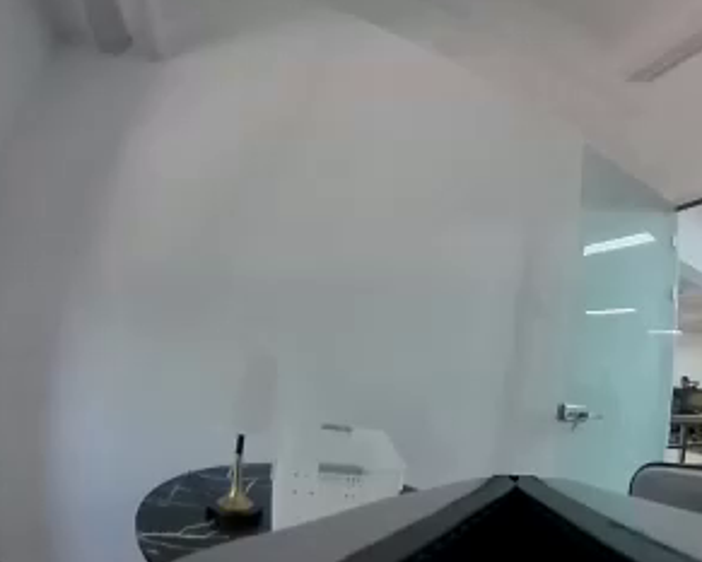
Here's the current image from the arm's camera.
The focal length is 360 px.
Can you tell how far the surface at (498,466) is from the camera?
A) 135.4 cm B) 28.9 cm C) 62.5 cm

A) 135.4 cm

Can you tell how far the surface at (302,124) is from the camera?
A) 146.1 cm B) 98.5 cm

A) 146.1 cm

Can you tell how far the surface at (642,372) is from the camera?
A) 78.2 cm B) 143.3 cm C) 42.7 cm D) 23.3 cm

B) 143.3 cm

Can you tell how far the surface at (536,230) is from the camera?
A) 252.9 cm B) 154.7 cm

B) 154.7 cm

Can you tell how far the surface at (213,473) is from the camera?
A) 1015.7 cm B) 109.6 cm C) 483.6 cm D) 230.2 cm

B) 109.6 cm

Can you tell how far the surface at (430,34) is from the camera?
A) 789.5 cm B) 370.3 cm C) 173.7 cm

C) 173.7 cm

